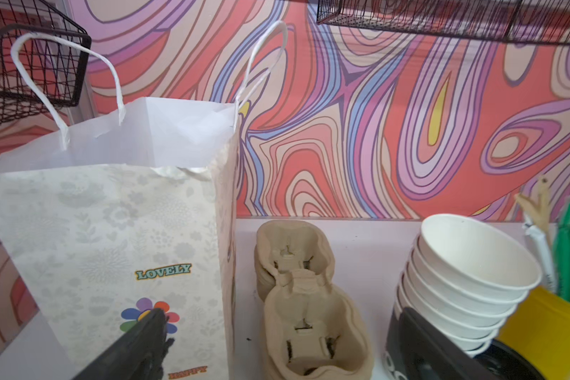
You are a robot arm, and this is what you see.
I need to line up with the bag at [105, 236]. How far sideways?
Left by 0.097 m
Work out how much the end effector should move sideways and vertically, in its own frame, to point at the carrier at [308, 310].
Right by 0.033 m, down by 0.161 m
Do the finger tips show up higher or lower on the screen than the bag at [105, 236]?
Lower
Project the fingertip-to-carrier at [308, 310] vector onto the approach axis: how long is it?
0.129 m
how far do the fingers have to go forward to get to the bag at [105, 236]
0.044 m
